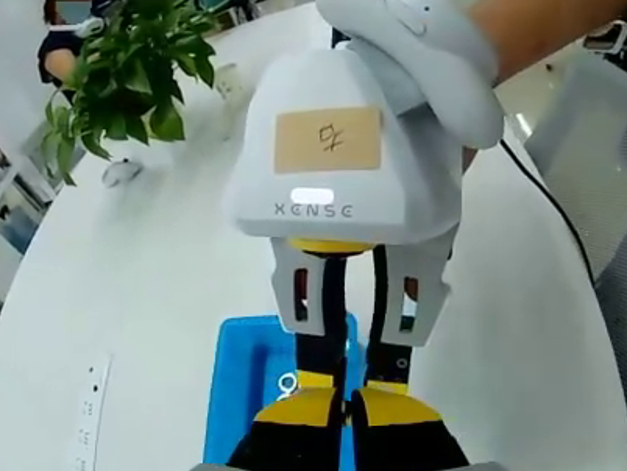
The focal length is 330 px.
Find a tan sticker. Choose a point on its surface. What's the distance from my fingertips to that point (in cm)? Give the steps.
Where the fingertips would meet: pixel (355, 394), depth ≈ 11.6 cm
Tan sticker: pixel (323, 138), depth ≈ 7.3 cm
Ahead = object depth - fingertip depth = 7.3 - 11.6 = -4.3 cm
Right of the fingertips ≈ -0.9 cm
Down from the fingertips ≈ -8.2 cm
Distance = sqrt(ahead^2 + right^2 + down^2) = sqrt((-4.3)^2 + (-0.9)^2 + (-8.2)^2) = 9.3 cm
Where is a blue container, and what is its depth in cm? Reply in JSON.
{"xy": [256, 351], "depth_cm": 30.0}
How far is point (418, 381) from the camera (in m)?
0.257
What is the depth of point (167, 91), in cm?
44.5
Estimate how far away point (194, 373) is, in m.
0.305
